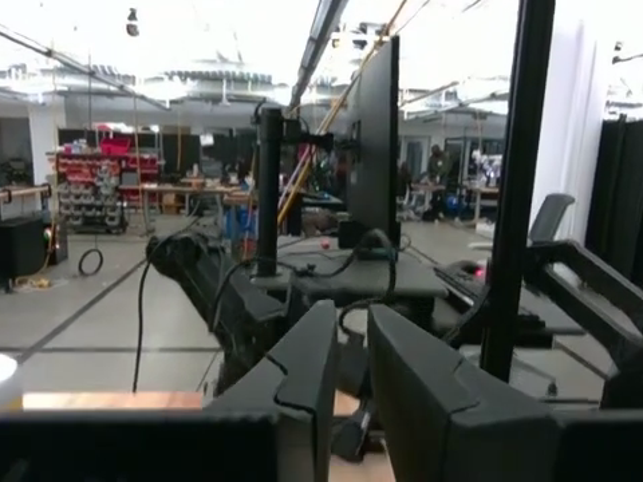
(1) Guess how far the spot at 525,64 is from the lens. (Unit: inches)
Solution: 21.8in
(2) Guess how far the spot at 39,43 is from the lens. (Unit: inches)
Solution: 189.4in
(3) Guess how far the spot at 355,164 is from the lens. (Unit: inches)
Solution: 47.5in
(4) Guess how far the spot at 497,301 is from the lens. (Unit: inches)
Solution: 24.2in
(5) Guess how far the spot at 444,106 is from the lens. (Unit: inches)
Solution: 210.5in
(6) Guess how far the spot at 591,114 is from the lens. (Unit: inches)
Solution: 140.4in
